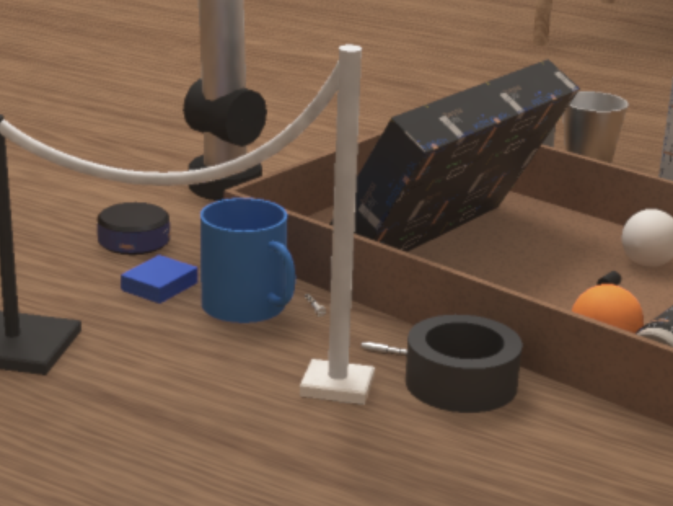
**From where this photo was taken, how far away is the box @ (158,279)? I need it in m.**
1.46 m

**What distance is the ball @ (651,239) from the camera at? I need it in m.**
1.53 m

**Is the spot at (538,271) or the spot at (7,261) the nearer one?**
The spot at (7,261)

**distance camera the spot at (7,346)
I need it in m.**
1.32 m

**What depth does the camera see the spot at (385,216) at? I need it in m.**
1.44 m

